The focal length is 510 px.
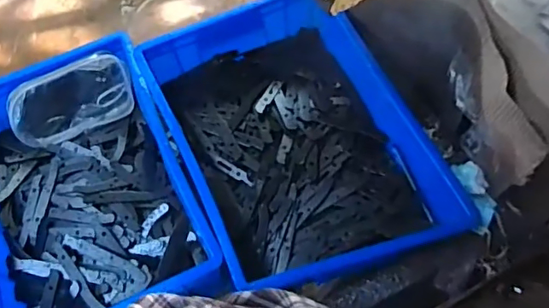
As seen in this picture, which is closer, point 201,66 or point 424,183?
point 424,183

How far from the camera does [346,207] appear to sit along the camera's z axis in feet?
2.372

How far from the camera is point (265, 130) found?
773 millimetres

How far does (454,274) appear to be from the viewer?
2.241ft

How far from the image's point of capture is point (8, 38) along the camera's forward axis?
1.608 meters

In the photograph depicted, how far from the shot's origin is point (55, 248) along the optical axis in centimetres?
64.9

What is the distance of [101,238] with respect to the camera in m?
0.663

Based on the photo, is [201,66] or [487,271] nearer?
[487,271]

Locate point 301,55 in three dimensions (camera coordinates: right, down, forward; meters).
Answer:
(0.038, -0.156, 0.839)

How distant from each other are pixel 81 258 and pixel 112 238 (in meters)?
0.049

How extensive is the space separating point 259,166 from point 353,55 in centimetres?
20.8

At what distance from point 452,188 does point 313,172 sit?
173 mm

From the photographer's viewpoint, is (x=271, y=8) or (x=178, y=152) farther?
(x=271, y=8)

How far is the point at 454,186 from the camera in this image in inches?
26.51

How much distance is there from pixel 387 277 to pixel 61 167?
1.554 feet

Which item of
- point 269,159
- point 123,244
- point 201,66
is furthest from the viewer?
point 201,66

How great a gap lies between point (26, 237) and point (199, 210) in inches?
10.22

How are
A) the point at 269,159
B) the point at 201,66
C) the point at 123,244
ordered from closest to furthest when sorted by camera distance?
1. the point at 123,244
2. the point at 269,159
3. the point at 201,66

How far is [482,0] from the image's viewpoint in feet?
1.733

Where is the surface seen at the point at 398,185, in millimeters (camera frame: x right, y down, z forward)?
(159, 43, 728)

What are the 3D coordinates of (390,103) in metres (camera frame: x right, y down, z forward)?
(0.150, -0.067, 0.737)

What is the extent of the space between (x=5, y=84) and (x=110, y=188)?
23.3 cm

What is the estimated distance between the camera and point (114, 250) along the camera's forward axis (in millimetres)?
663
